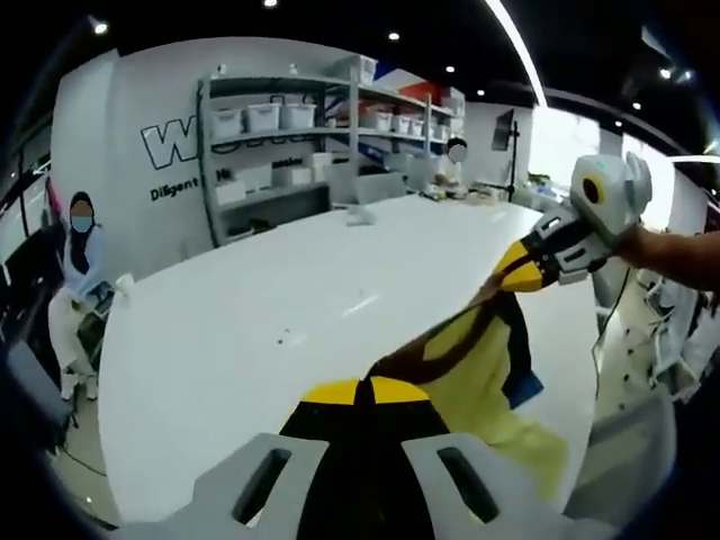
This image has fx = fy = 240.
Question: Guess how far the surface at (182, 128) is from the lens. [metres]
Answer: 1.494 m, roughly.

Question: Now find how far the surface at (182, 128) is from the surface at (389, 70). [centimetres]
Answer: ~326.4 cm

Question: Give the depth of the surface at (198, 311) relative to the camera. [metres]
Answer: 0.483 m.

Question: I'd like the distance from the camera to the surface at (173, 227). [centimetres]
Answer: Depth: 179.3 cm.

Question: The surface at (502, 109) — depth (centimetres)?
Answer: It's roughly 394.5 cm from the lens.

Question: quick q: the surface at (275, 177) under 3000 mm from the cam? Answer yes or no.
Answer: yes

